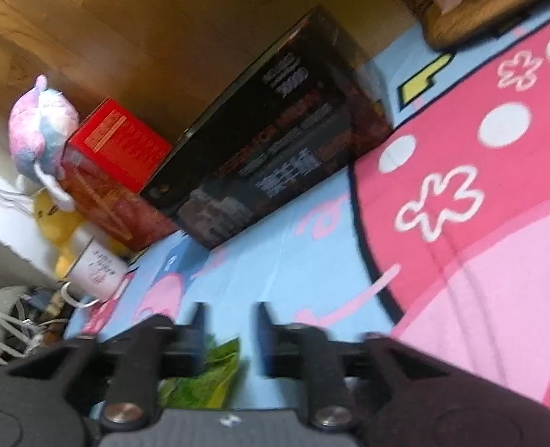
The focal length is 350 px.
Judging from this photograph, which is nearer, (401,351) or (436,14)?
(401,351)

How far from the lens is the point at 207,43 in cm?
38.6

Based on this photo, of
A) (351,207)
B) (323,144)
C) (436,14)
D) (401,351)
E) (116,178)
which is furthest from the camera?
(116,178)

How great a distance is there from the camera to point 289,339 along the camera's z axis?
0.10 m

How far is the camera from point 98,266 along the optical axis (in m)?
0.52

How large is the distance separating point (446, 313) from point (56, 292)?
952mm

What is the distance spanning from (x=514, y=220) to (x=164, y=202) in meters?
0.26

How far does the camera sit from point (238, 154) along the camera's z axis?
0.24 m

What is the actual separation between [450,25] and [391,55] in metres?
0.09

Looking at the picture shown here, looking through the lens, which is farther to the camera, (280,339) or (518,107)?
(518,107)

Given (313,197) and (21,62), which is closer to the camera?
(313,197)

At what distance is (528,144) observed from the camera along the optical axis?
0.384ft

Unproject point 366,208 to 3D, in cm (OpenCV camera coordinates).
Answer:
(4.8, -0.8, 18.3)

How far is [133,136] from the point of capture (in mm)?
453

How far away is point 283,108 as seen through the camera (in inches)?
8.24

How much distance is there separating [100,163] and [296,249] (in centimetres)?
32.5

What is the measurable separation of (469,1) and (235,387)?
0.31m

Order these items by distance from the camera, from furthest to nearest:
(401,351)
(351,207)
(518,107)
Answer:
1. (351,207)
2. (518,107)
3. (401,351)

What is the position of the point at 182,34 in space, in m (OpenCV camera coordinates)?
(-0.105, -0.231, 0.378)

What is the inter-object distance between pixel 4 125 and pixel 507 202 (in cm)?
82.6

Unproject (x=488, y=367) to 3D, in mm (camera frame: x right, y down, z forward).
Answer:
(65, 42, 86)

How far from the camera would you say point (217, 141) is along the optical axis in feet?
0.77

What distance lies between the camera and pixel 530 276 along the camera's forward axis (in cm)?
9.1
